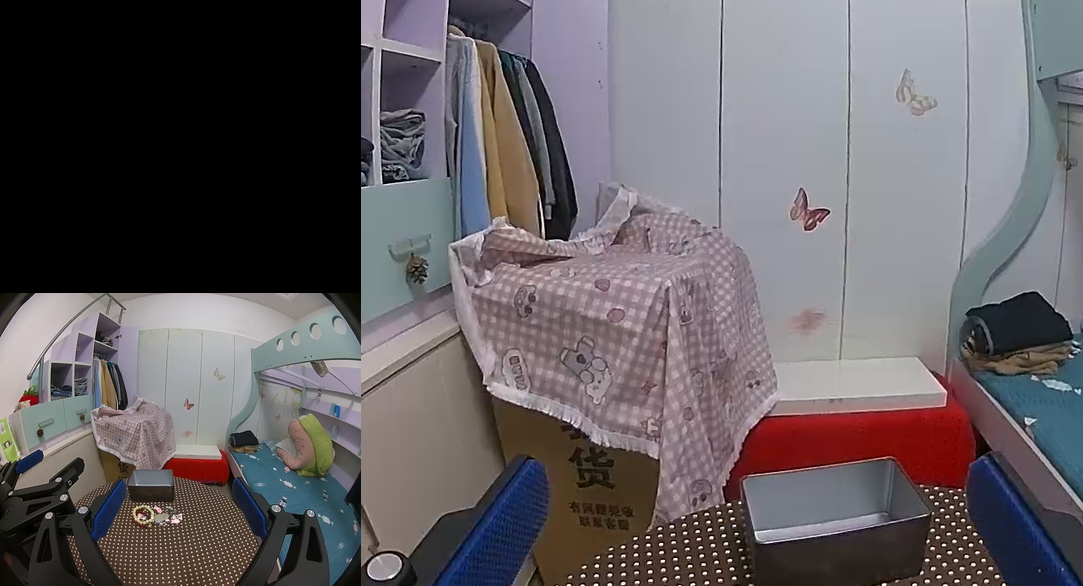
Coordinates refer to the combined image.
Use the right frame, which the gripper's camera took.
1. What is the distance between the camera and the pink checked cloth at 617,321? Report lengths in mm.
Approximately 921 millimeters.
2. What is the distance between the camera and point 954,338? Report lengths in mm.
Approximately 1646 millimeters.
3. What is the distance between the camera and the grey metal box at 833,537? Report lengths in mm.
Approximately 350 millimeters.
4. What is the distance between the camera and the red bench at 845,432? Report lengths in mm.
Approximately 1392 millimeters.
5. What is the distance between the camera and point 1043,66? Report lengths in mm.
Approximately 1347 millimeters.
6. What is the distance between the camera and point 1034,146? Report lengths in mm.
Approximately 1479 millimeters.
